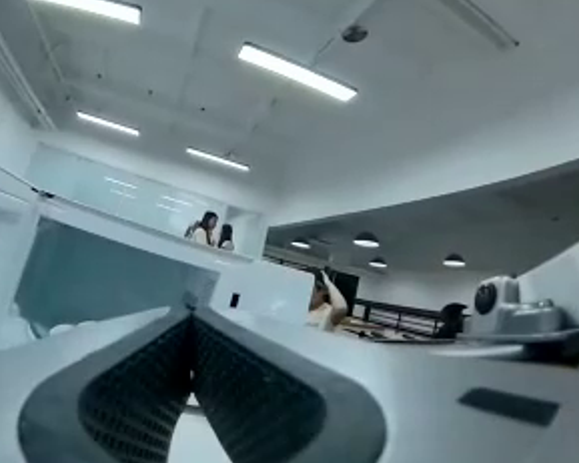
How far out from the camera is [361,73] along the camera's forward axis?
3.566 meters

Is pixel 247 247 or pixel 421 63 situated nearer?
pixel 421 63

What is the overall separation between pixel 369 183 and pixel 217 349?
4.464 metres

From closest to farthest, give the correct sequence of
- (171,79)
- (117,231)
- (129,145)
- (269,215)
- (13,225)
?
(13,225) → (117,231) → (171,79) → (129,145) → (269,215)

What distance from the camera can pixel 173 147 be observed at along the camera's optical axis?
5.757 meters

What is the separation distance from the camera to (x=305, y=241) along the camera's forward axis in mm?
6717

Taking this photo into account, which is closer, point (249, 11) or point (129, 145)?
point (249, 11)

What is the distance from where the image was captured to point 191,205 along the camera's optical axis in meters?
5.753

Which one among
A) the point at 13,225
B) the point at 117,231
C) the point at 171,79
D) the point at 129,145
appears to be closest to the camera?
the point at 13,225

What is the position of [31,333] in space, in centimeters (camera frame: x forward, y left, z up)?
(32.7, 34.2, -16.9)

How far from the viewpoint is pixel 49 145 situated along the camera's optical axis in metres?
4.510

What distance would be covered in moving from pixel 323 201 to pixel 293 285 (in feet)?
15.910

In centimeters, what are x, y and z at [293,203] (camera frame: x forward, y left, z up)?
(606.8, -8.8, 54.0)

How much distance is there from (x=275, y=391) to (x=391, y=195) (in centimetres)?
417.1

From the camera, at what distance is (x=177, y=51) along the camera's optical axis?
11.510 ft

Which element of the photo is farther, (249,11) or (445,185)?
(445,185)

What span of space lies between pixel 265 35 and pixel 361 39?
4.990ft

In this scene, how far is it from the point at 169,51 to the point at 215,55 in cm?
70.2

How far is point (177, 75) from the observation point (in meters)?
4.102

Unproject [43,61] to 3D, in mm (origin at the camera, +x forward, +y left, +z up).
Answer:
(3385, 4071, 2793)

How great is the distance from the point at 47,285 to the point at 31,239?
254 mm

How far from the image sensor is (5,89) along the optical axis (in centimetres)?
303.7

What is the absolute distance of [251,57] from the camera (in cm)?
250.8
